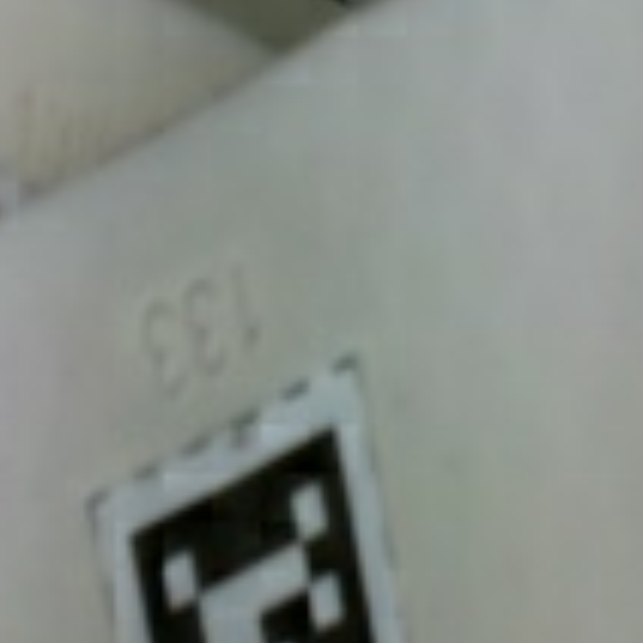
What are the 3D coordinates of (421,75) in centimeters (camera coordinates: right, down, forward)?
(0.9, -1.2, 8.5)

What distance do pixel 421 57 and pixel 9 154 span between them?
0.05 metres

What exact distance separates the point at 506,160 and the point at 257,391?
25mm

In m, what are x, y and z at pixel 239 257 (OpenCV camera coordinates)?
(-0.007, -0.003, 0.085)

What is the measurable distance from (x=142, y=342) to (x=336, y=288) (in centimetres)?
1.8

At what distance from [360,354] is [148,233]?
2.0 cm

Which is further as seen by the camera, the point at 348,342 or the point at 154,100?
the point at 154,100

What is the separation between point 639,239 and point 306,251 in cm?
3.0

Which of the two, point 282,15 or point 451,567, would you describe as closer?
point 451,567

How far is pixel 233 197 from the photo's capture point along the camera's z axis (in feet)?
0.28

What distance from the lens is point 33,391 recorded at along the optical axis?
0.280 ft

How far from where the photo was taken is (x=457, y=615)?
0.293 feet

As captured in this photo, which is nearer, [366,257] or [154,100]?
[366,257]

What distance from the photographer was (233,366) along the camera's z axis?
8.6 cm

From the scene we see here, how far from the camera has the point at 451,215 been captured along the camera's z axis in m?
0.09

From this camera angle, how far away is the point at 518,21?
3.36 inches

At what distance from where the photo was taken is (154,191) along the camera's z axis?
8.4 centimetres

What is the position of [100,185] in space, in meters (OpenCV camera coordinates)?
(-0.019, -0.007, 0.084)

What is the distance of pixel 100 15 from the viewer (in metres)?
0.11

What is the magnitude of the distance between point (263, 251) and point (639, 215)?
0.03m

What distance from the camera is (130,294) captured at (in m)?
0.09
